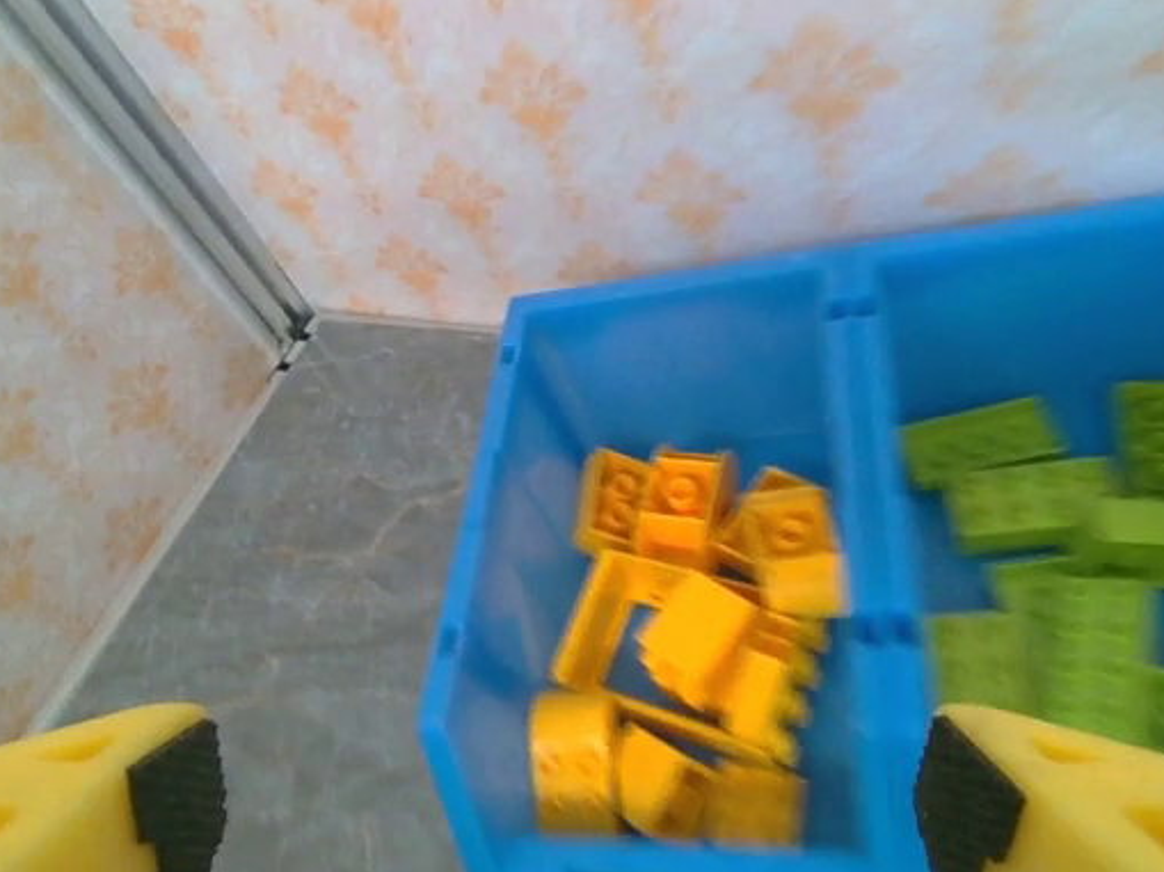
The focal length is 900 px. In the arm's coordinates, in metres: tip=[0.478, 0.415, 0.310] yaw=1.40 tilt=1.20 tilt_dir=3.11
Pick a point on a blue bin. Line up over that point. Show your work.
Blue bin: pixel (479, 623)
Going straight down, the gripper lands: below the image
Gap right in the image ≈ -0.102 m
Gap up in the image ≈ 0.125 m
Image right, in the arm's axes = (cos(yaw), sin(yaw)) = (cos(1.40), sin(1.40)) = (0.170, 0.985)
Image up, in the arm's axes = (-sin(yaw), cos(yaw)) = (-0.985, 0.170)
Move = gap right × image right + gap up × image up = -0.102 × (0.170, 0.985) + 0.125 × (-0.985, 0.170) = (-0.140, -0.079) m
Target = tip + move = (0.478, 0.415) + (-0.140, -0.079) = (0.338, 0.336) m
Length of the move = √((-0.140)² + (-0.079)²) = 0.161 m
Lined up before moving (within 0.02 m)? 0.161 ≥ 0.02, so no
